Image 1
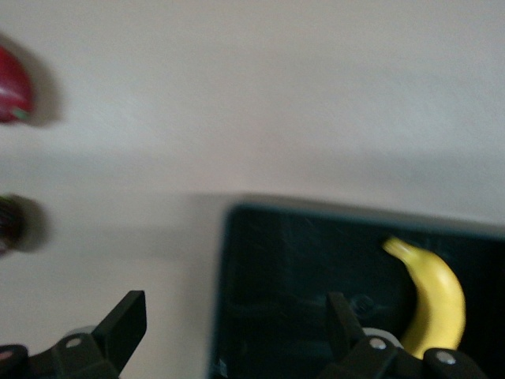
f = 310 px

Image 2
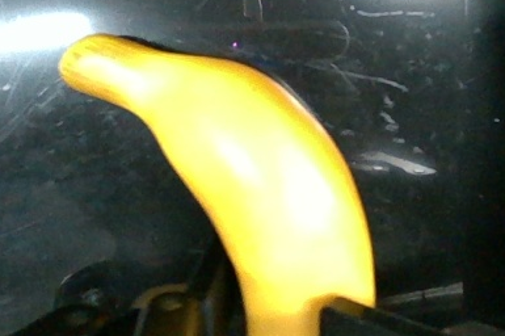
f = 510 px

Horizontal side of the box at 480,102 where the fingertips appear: left
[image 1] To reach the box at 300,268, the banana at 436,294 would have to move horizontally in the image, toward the left.
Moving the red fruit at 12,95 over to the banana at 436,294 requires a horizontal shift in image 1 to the right.
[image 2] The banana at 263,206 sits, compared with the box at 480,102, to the left in the photo.
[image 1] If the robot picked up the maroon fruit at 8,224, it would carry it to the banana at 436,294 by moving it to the right in the frame.
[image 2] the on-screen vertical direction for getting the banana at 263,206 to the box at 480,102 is up
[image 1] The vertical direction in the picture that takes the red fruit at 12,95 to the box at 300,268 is down.
